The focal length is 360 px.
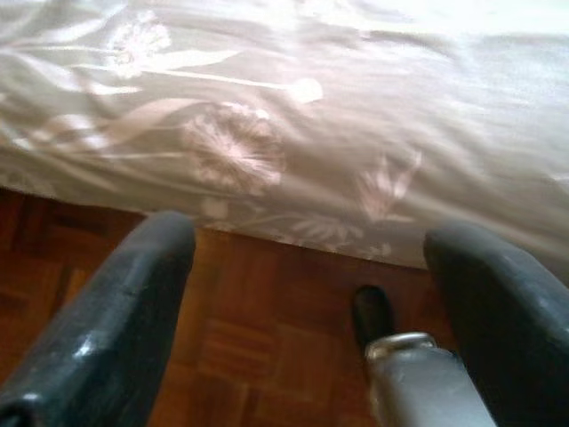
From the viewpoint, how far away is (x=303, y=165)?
289 millimetres

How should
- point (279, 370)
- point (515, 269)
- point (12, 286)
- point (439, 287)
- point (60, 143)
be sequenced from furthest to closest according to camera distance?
point (12, 286)
point (279, 370)
point (60, 143)
point (439, 287)
point (515, 269)

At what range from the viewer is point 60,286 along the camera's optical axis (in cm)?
84.7

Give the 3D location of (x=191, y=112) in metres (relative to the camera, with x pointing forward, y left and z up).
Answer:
(0.288, 0.075, 0.082)

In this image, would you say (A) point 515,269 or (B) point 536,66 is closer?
(A) point 515,269

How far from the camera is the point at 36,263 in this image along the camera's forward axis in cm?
86.2

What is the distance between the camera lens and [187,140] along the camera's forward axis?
0.972 feet

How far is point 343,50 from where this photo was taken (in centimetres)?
27.6

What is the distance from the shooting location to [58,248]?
86.0 centimetres

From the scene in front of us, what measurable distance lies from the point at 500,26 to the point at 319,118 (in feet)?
0.505

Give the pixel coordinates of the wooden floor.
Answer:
(259,321)

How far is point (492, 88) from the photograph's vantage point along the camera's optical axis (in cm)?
26.3

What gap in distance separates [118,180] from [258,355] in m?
0.490

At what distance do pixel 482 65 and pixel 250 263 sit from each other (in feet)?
1.783

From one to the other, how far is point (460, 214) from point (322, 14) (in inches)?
7.62

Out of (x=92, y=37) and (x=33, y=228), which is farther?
(x=33, y=228)

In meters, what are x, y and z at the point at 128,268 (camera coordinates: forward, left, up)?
(0.067, 0.029, -0.010)

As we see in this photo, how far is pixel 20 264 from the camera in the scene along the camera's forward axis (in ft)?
2.836
